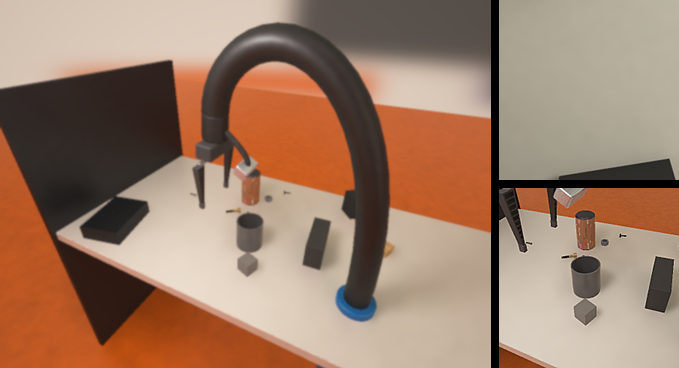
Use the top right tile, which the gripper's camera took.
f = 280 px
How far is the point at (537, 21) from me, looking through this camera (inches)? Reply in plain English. 11.7 inches or so.
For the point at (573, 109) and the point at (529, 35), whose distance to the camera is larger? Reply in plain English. The more distant is the point at (573, 109).
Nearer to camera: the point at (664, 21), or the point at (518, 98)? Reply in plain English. The point at (664, 21), I think.
